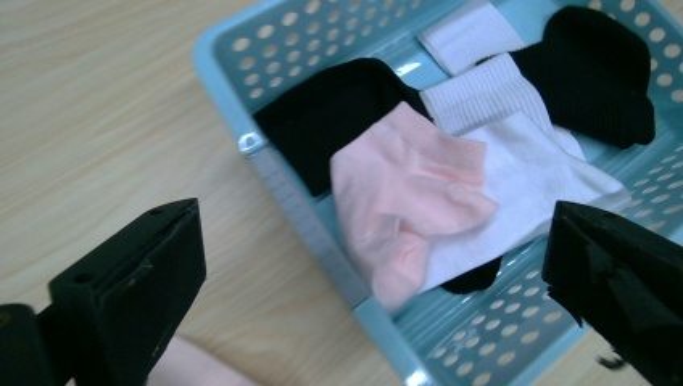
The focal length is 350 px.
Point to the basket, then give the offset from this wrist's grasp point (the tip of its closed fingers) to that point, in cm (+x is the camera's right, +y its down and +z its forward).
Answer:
(322,242), offset (-1.7, 1.3, 3.4)

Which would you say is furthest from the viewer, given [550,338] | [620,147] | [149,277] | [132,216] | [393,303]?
[620,147]

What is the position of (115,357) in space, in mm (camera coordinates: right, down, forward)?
(-38, 28, 58)

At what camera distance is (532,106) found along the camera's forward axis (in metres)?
0.232

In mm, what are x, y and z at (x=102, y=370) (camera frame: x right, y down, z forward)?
(-39, 29, 57)

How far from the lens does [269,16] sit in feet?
0.590

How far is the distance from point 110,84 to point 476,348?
289 mm

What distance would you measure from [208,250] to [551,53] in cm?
27.8

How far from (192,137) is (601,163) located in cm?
29.8

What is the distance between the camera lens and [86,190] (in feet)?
0.744

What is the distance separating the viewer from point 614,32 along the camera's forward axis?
25.9 centimetres

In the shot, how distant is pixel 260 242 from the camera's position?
22.9 centimetres

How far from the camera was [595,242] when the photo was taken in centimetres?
7.3

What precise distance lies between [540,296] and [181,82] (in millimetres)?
267

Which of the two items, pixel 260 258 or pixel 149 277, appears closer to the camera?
pixel 149 277

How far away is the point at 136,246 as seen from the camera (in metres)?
0.066

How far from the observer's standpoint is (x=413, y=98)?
0.240 m

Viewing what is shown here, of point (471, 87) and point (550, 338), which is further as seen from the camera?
point (471, 87)
